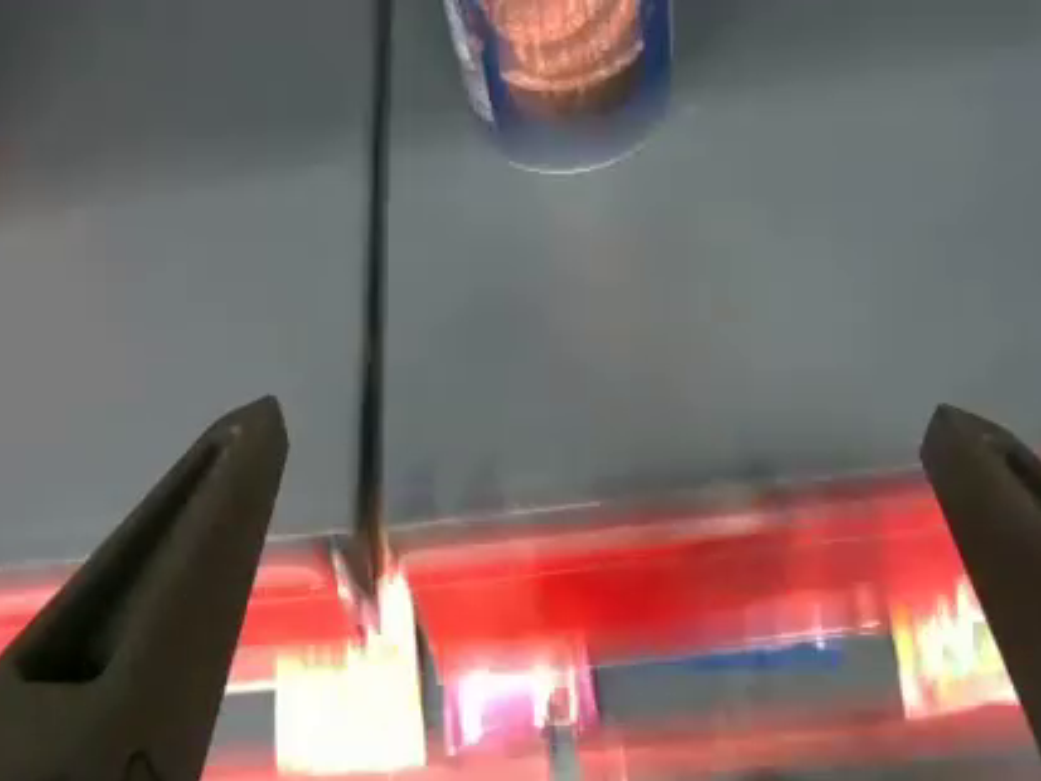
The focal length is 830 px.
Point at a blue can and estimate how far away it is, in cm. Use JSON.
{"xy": [563, 61], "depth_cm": 21.1}
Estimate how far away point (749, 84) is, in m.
0.24
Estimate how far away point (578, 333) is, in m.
0.21
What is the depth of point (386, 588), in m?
0.20
